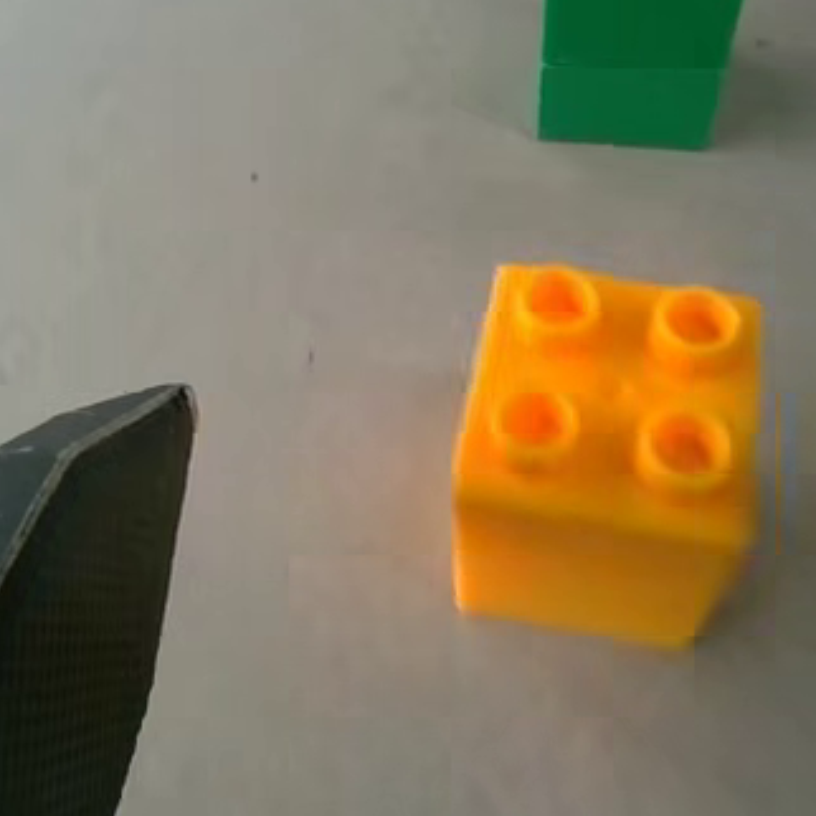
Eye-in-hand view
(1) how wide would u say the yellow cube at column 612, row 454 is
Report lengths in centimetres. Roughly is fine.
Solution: ~3 centimetres
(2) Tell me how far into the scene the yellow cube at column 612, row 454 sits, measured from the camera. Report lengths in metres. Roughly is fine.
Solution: ~0.10 metres
